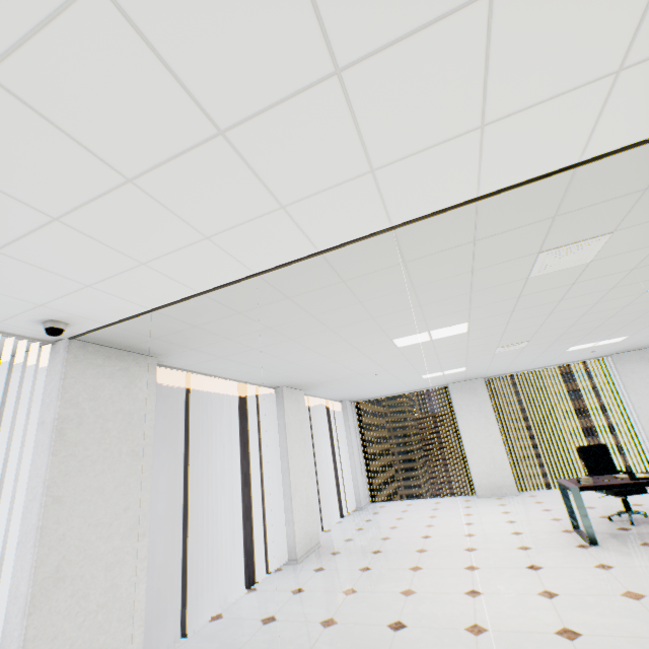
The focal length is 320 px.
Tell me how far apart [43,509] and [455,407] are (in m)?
9.06

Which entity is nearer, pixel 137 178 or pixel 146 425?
pixel 137 178

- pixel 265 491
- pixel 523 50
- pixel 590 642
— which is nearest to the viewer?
pixel 523 50

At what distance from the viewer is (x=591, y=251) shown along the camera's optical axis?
8.87 ft

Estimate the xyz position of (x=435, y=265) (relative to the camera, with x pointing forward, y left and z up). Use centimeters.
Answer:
(257, -88, 47)

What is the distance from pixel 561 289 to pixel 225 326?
3.51 m

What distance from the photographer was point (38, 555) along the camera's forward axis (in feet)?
7.85

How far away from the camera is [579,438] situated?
198 feet

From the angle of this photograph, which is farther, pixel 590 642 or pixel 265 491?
pixel 265 491

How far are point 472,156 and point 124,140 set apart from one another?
154cm

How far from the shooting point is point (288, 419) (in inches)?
251

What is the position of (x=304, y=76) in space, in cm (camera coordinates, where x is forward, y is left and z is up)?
(114, 7, 87)

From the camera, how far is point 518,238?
92.9 inches

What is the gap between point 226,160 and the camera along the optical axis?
1422 mm

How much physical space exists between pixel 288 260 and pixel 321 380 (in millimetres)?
4557

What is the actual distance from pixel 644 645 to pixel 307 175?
428 centimetres

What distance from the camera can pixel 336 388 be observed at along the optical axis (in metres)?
7.69

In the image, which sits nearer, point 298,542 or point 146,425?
point 146,425

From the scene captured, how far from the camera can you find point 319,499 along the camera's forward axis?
245 ft

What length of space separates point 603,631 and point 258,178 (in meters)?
4.47

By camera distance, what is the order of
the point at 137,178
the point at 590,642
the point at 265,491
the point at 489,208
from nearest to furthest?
the point at 137,178, the point at 489,208, the point at 590,642, the point at 265,491

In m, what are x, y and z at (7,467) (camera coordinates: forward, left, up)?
(2.77, 2.71, -1.23)

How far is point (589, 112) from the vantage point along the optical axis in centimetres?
143
